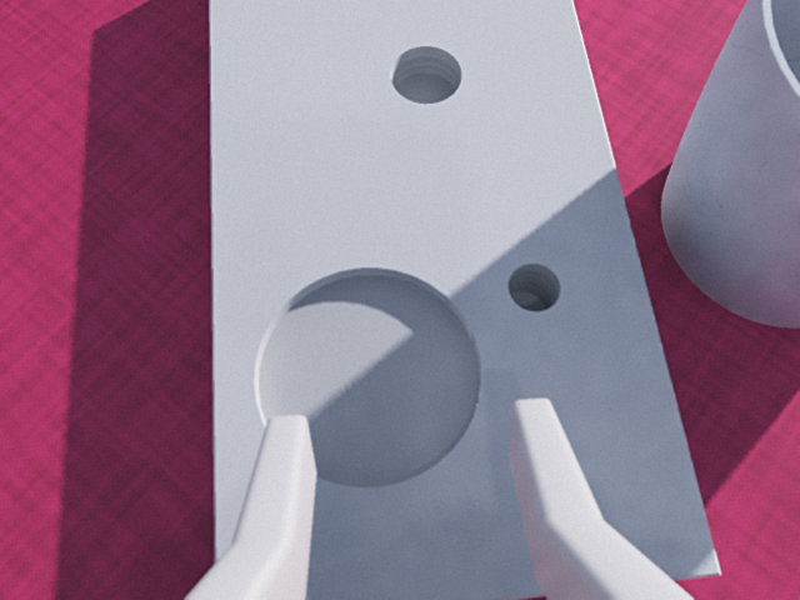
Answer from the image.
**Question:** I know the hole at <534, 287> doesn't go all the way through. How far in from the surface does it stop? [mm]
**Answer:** 15

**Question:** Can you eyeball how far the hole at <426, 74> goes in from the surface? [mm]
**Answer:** 9

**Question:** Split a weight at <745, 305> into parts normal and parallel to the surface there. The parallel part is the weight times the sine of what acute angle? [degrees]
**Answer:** 82

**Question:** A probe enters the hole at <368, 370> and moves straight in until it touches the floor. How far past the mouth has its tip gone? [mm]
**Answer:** 4

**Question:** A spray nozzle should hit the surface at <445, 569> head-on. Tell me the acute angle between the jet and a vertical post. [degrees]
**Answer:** 0

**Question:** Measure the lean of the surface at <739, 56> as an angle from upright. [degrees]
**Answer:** 2

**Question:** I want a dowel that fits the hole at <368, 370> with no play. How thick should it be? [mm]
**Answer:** 43

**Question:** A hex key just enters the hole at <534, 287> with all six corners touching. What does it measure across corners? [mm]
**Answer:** 10

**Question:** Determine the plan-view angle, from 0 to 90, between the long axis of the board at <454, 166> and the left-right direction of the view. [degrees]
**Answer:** 84

